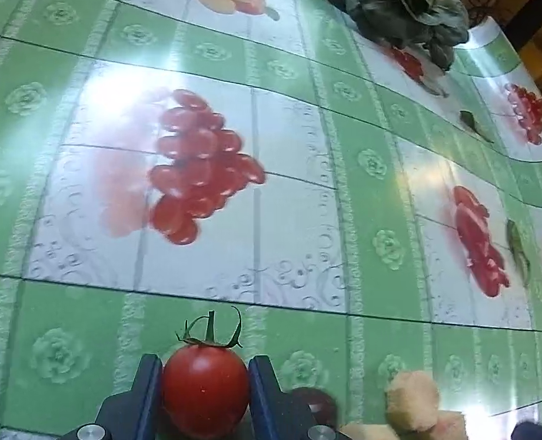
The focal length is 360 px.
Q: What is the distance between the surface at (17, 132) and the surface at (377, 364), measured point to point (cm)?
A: Around 20.6 cm.
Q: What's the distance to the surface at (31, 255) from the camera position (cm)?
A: It's 12.0 cm away.
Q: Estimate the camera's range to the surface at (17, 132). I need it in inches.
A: Approximately 5.5 in.
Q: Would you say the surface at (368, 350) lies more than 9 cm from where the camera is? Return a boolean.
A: true
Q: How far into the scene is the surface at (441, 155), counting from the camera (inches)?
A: Roughly 10.8 in from the viewpoint.
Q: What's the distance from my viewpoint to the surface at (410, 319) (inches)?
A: 7.1 in, roughly.
